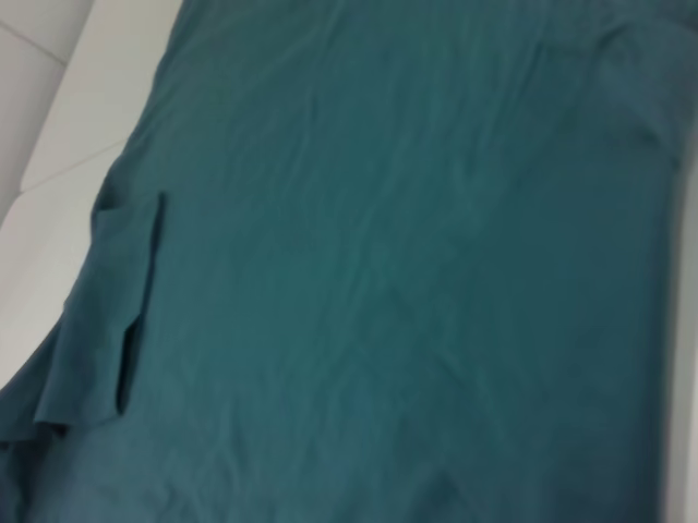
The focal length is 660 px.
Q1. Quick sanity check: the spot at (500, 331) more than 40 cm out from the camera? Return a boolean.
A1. false

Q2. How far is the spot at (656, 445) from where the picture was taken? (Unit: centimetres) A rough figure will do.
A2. ~23 cm

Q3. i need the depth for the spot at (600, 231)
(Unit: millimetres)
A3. ~255 mm

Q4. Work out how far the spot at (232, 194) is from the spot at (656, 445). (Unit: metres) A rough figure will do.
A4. ~0.32 m

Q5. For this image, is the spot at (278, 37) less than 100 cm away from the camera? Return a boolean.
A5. true

